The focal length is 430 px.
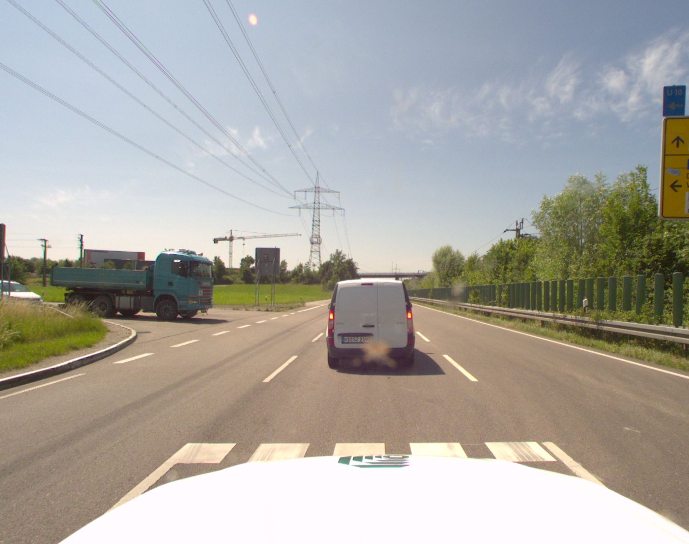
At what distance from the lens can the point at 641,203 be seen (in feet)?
60.0

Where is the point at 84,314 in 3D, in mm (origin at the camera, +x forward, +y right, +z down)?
(14794, -8544, 1434)

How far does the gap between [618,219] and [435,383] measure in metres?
12.5

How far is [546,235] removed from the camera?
21245 millimetres

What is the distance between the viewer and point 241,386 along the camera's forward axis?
7044mm

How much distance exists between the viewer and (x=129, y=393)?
6.72 meters

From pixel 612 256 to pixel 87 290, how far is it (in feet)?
80.8

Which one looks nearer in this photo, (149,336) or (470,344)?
(470,344)

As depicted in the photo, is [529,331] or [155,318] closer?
[529,331]

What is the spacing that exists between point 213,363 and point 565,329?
38.6 feet

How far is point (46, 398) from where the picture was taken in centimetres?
661

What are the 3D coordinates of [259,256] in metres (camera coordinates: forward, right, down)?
(41.22, -7.79, -1.38)

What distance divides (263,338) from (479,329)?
8440mm

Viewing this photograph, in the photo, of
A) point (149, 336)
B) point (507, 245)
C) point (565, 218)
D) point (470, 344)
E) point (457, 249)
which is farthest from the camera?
point (457, 249)

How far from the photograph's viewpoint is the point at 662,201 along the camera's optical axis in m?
10.3

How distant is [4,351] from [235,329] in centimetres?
854

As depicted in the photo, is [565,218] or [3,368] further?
[565,218]

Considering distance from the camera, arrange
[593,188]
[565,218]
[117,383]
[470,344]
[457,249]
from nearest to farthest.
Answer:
[117,383] < [470,344] < [593,188] < [565,218] < [457,249]

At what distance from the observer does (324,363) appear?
907 cm

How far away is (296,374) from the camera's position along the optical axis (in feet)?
26.0

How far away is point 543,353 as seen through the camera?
10050 millimetres

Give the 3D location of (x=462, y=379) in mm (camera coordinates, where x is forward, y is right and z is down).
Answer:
(7328, 2063, 1836)

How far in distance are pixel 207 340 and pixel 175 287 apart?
27.7ft
